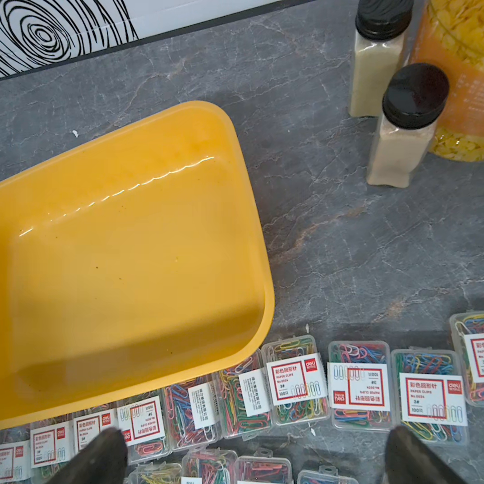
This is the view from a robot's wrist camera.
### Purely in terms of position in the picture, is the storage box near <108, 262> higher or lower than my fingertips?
higher

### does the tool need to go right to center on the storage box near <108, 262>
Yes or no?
no

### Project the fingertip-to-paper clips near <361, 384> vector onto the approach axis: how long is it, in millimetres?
130

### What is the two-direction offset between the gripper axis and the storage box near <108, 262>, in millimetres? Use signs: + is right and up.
[-181, -69]

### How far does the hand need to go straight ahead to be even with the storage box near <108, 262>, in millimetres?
270

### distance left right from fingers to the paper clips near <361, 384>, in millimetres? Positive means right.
+89

